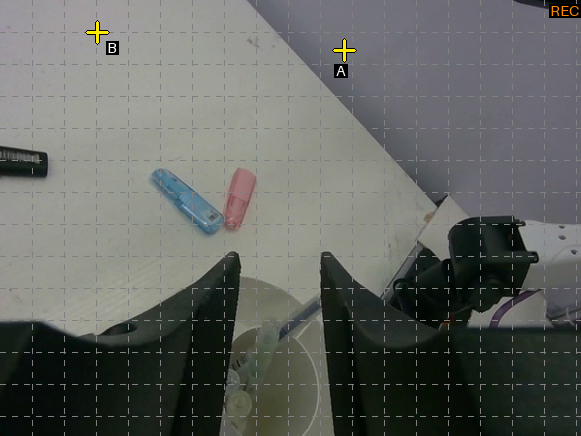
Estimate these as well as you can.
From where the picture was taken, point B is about 445 mm away.
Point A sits 705 mm from the camera.
